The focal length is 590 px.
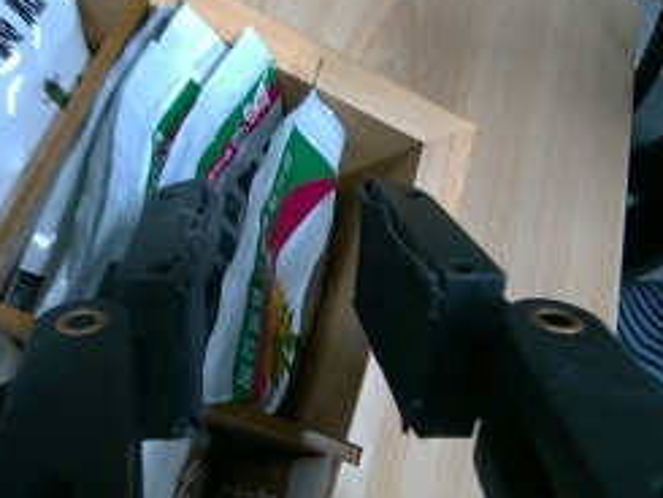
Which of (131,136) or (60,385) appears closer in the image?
(60,385)

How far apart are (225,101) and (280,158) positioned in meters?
0.016

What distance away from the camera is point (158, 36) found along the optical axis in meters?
0.113

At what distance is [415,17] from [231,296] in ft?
0.626

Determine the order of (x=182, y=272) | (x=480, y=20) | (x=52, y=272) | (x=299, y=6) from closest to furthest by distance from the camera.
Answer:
(x=182, y=272)
(x=52, y=272)
(x=299, y=6)
(x=480, y=20)

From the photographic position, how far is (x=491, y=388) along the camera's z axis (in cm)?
7.7

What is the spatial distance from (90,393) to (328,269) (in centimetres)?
8.7

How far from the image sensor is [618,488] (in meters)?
0.052

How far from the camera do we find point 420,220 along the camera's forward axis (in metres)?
0.090

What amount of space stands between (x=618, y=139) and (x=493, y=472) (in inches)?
9.65

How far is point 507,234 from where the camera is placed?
23.7cm

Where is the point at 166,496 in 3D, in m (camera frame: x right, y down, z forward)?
(-0.029, 0.043, 0.099)

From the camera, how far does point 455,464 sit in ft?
0.648

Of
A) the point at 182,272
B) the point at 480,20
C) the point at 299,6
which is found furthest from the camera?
the point at 480,20

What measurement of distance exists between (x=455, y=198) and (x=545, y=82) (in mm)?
167

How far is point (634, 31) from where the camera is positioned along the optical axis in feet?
1.021

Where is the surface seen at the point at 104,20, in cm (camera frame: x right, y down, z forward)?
(-4.9, -4.9, 12.0)

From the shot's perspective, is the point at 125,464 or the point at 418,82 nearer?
the point at 125,464

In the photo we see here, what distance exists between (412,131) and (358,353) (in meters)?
0.051

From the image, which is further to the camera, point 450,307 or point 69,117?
point 69,117

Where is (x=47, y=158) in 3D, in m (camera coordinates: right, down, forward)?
(-0.053, -0.017, 0.103)

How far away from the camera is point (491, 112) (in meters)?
0.254

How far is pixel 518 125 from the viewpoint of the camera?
0.258 metres
